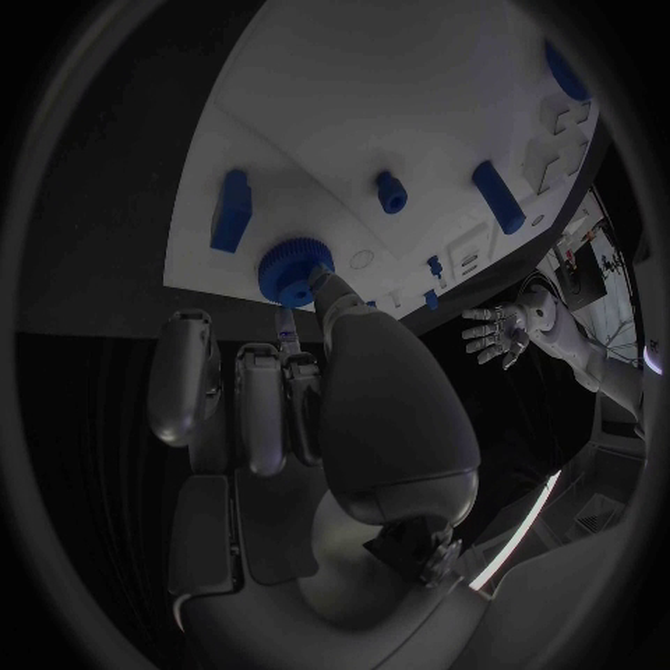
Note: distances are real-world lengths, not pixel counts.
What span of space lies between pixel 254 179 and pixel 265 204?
1.5 centimetres

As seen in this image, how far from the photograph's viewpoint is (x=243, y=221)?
65mm

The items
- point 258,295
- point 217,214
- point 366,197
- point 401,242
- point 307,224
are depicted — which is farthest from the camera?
point 258,295

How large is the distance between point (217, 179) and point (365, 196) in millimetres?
74

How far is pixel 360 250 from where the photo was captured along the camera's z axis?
5.94 inches

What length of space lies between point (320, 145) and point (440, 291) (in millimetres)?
317

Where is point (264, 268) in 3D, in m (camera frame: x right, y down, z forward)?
(-0.044, -0.035, 0.119)

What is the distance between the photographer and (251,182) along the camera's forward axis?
76 millimetres

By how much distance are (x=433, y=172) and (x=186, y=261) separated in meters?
0.156

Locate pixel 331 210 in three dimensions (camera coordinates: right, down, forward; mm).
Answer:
(1, -61, 107)

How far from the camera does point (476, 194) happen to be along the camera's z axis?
96mm

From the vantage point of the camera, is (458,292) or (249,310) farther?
(458,292)

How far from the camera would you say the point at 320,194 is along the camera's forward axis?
0.311ft

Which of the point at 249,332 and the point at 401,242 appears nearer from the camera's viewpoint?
the point at 401,242

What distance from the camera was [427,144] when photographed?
2.56 inches

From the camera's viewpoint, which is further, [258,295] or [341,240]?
[258,295]

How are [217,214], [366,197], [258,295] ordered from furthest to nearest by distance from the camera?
[258,295]
[366,197]
[217,214]

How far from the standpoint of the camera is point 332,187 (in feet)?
0.260

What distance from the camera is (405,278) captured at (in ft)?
0.731

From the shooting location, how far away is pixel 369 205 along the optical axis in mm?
94

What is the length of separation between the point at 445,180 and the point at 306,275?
10.2cm

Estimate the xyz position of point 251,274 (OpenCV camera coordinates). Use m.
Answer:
(-0.060, -0.037, 0.134)

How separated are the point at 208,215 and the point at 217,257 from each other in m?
0.030
